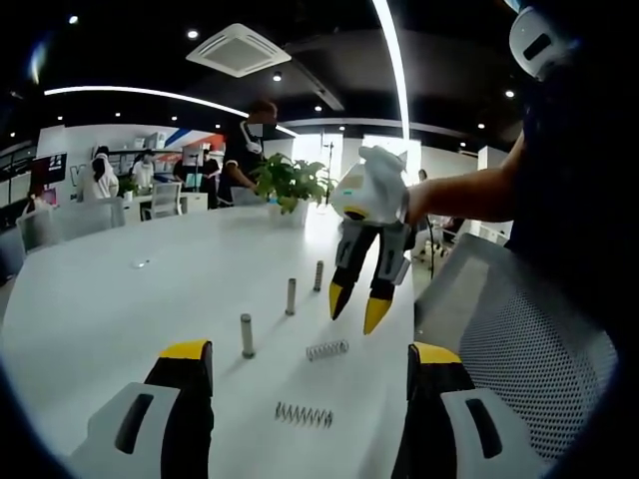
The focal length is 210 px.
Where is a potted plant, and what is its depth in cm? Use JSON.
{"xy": [290, 184], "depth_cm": 85.9}
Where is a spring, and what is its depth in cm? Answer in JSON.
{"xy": [290, 413], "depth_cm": 15.3}
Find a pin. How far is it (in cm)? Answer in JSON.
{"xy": [245, 319], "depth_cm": 20.1}
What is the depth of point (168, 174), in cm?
338.5
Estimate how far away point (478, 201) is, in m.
0.24
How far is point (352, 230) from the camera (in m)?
0.26
